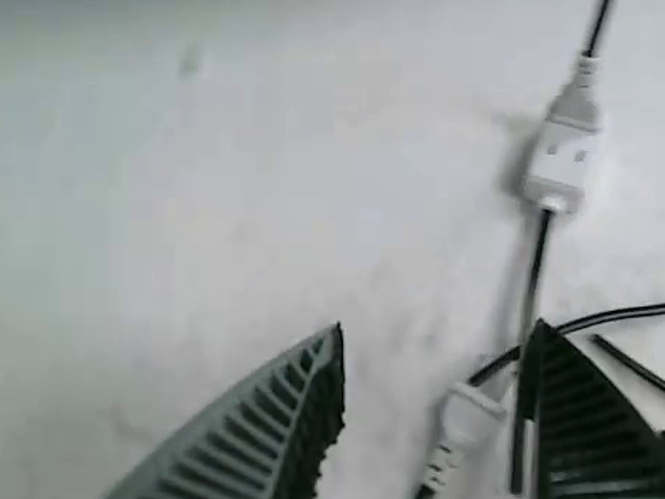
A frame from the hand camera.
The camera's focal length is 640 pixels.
Prompt: Does the spot at (566,110) lie beyond 0.19 metres of the camera?
A: No
B: Yes
Response: B

Prompt: Which one's further back, the spot at (419,44) or the spot at (238,411)?
A: the spot at (419,44)
B: the spot at (238,411)
Response: A

Prompt: In the actual world, the spot at (205,442) is how far from the spot at (566,110)?
A: 0.226 metres
B: 0.106 metres
Response: A

Prompt: What's the distance from my viewpoint to the spot at (529,250)?
A: 0.946 metres
B: 0.505 metres
C: 0.270 metres
D: 1.771 metres
Response: C

Prompt: Report the depth value at the spot at (205,442).
A: 0.012 metres
B: 0.047 metres
C: 0.095 metres
D: 0.024 metres
Response: C

Prompt: Where along the depth axis is the spot at (621,469), counting from the camera?
A: 0.089 metres
B: 0.021 metres
C: 0.043 metres
D: 0.010 metres
Response: A

